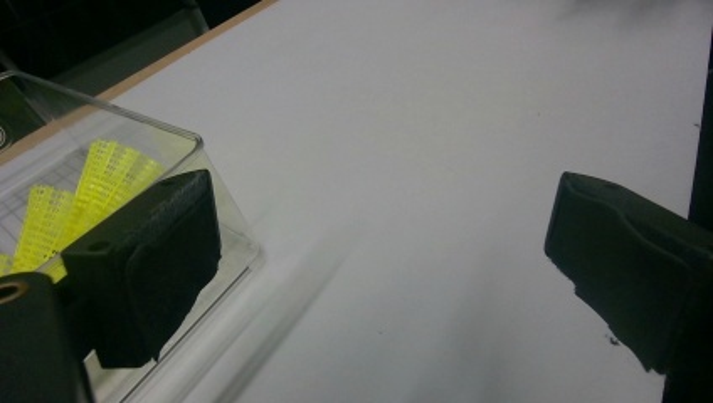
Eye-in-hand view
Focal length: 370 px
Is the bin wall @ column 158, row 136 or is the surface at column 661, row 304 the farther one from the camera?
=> the bin wall @ column 158, row 136
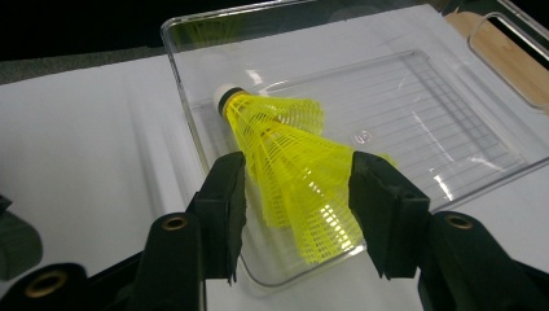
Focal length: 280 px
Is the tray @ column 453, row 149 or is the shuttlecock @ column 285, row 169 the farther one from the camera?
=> the tray
